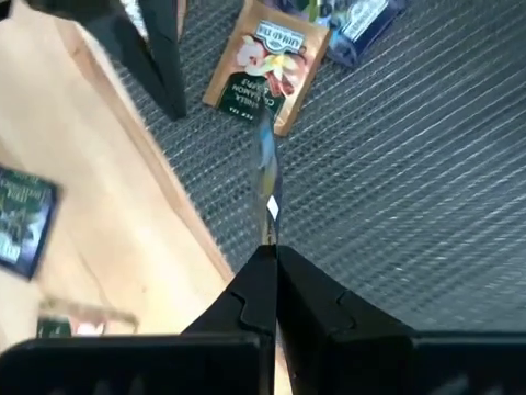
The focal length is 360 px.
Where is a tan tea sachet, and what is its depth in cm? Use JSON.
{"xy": [276, 45], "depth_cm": 23.4}
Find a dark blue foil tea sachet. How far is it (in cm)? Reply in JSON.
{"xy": [356, 18], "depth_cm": 22.9}
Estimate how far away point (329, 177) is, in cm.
23.0
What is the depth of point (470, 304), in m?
0.211
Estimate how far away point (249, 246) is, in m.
0.237
